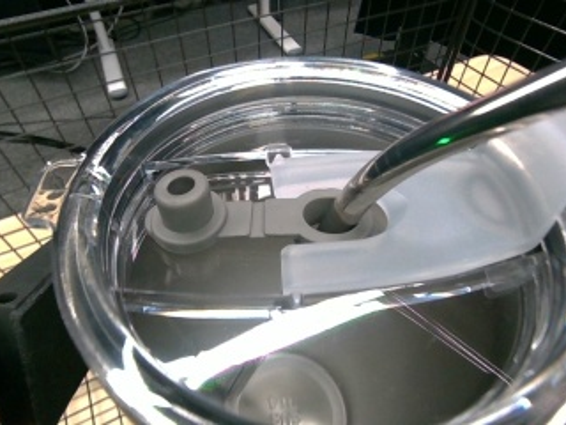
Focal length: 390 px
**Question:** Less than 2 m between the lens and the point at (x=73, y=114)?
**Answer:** yes

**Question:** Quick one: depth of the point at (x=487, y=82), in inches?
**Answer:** Its depth is about 16.4 in.

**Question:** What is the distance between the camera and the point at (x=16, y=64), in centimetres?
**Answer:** Looks like 160.8 cm.

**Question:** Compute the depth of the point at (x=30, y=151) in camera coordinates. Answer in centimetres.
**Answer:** Its depth is about 126.5 cm.

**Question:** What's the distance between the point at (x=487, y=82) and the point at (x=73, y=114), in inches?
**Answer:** I'd say 56.5 in.

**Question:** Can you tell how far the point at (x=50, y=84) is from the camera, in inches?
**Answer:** Approximately 60.7 in.

